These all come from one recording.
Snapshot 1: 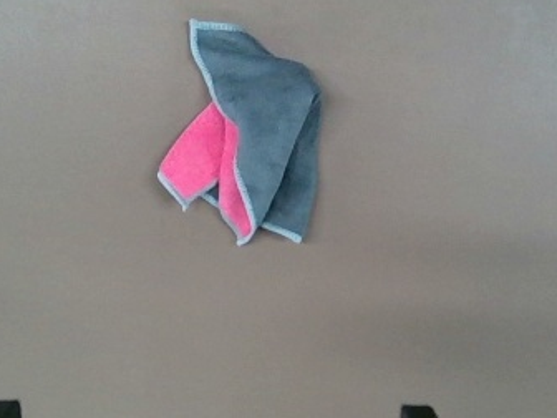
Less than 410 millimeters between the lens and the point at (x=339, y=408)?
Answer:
no
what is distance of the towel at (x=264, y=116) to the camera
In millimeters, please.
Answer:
527 millimeters
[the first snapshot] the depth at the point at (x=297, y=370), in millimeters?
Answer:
613 millimeters
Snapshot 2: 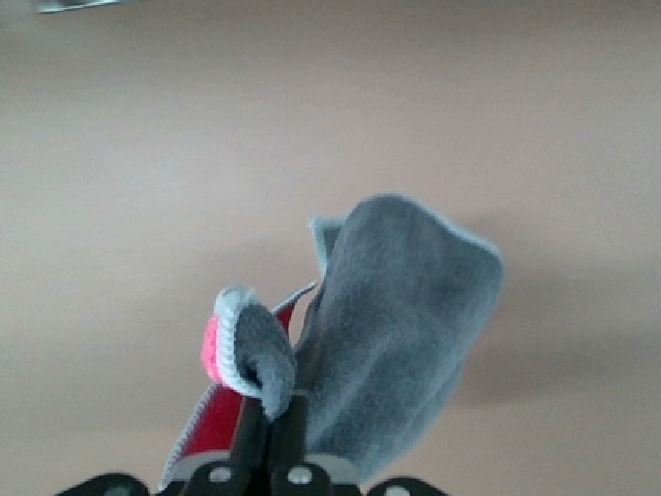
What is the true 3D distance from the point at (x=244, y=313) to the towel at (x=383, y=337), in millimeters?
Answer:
61 millimeters
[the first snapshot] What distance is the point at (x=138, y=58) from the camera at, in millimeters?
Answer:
550 millimeters
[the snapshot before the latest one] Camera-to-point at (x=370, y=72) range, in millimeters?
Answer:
561 millimeters
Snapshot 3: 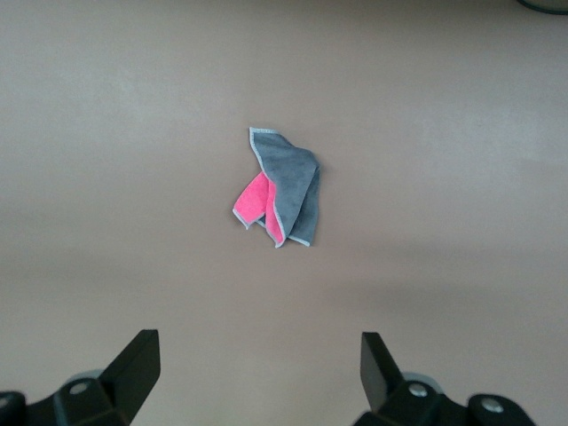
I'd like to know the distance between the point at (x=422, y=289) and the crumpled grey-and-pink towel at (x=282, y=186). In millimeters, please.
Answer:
308 millimeters
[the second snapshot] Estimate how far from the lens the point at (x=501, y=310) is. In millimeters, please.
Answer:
481 millimeters
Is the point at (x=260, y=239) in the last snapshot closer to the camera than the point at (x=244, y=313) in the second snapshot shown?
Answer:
no
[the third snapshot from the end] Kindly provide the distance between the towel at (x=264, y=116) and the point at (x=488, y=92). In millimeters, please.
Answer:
203 millimeters
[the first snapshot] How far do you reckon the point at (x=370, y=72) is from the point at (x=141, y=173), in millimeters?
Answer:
221 millimeters
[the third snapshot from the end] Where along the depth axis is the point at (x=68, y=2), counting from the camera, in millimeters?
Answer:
537 millimeters
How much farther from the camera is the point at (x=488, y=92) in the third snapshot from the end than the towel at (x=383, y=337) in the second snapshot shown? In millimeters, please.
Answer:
374 millimeters
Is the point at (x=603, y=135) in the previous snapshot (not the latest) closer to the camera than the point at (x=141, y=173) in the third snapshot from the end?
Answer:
yes
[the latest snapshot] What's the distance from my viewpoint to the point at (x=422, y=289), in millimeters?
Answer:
600 millimeters
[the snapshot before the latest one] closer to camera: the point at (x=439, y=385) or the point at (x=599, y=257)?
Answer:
the point at (x=439, y=385)
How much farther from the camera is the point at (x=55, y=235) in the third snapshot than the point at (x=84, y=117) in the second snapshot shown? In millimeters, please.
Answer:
77 millimeters
